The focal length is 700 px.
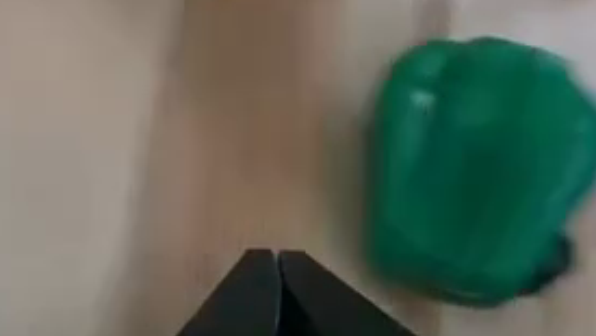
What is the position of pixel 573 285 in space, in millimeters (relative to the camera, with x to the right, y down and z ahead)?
(84, 36, 227)

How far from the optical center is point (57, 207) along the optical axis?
114 mm

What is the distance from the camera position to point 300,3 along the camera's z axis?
16.9 cm

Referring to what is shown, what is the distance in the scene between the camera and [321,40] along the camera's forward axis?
6.75 inches

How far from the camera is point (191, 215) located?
0.133 meters

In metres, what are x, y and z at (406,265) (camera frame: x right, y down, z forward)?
(0.021, 0.020, 0.144)

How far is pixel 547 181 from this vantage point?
0.466 feet

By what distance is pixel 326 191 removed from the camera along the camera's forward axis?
160 millimetres

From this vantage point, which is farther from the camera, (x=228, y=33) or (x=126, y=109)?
(x=228, y=33)

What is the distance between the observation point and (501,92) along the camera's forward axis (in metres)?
0.144

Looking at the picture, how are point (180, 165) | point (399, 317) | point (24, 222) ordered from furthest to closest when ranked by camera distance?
1. point (399, 317)
2. point (180, 165)
3. point (24, 222)

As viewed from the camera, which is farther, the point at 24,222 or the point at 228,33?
the point at 228,33

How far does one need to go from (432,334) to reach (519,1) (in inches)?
5.09

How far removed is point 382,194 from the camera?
0.143 meters

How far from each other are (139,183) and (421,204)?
0.055 meters

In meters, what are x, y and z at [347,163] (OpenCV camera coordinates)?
(0.011, -0.001, 0.167)

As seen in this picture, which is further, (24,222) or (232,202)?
(232,202)

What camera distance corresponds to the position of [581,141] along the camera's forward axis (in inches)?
5.71

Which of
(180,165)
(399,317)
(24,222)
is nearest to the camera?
(24,222)

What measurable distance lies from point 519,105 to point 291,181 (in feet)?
0.158

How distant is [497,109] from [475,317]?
67mm

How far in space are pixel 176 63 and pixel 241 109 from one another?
18mm

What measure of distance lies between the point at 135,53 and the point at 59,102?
20mm
